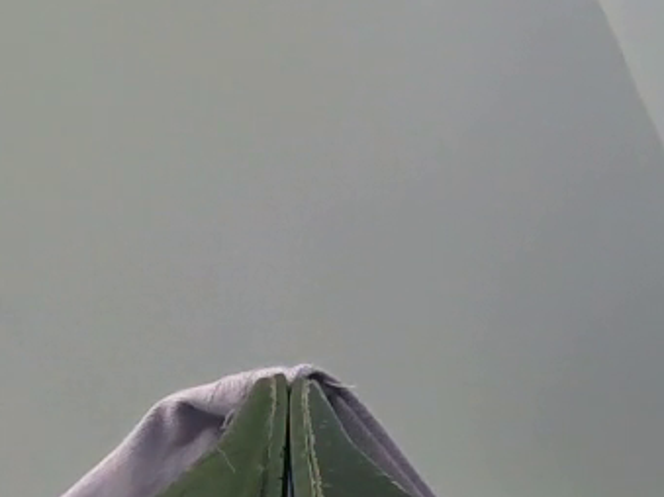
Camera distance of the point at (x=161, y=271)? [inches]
Its depth is about 28.6 in.
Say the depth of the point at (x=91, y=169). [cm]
Somewhere near 69.3 cm.
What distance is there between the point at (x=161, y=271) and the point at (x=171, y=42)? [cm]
Around 20.8 cm, point to point.
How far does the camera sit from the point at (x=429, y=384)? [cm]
The camera is 79.8 cm from the point at (x=429, y=384).
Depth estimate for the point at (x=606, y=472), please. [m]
It's 0.848 m away.
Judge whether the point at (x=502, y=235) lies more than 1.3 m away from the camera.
Nope
